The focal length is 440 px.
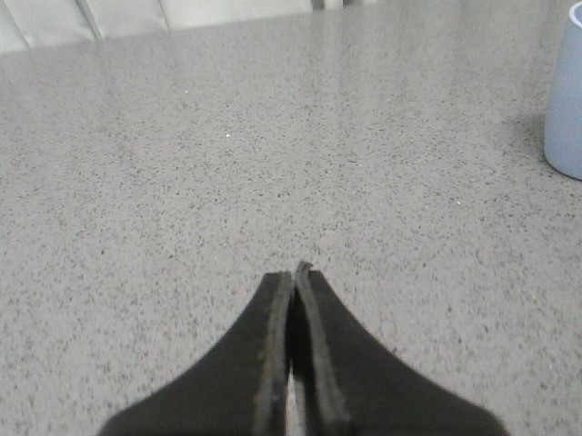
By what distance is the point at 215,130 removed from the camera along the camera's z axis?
0.406m

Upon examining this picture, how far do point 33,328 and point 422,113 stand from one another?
33.5cm

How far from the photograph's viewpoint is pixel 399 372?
7.2 centimetres

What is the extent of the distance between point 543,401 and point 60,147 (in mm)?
405

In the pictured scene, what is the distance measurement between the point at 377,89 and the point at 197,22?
29.4 centimetres

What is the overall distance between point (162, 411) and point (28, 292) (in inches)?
10.44

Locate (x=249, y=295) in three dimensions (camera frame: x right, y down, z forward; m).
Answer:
(-0.026, 0.059, 0.271)

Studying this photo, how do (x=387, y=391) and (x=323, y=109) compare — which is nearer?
(x=387, y=391)

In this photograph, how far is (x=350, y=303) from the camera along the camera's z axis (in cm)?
25.8

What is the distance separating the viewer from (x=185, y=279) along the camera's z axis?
0.277 m

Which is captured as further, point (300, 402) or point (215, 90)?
point (215, 90)

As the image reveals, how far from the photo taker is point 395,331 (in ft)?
0.780

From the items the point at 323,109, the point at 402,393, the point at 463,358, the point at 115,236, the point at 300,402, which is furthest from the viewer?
the point at 323,109

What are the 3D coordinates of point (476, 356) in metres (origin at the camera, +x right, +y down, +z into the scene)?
(0.092, 0.079, 0.224)

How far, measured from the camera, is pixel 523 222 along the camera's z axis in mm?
290

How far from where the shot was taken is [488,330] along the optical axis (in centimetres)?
23.4

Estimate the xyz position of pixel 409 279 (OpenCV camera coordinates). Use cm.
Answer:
(6.9, 4.8, 26.3)

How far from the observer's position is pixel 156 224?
1.038ft

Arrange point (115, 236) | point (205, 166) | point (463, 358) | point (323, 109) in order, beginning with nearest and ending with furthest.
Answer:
point (463, 358) → point (115, 236) → point (205, 166) → point (323, 109)

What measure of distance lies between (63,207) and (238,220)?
0.138m

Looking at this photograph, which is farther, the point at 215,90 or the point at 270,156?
the point at 215,90

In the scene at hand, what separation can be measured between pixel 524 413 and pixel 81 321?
23.5 cm

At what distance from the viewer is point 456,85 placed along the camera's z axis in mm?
431
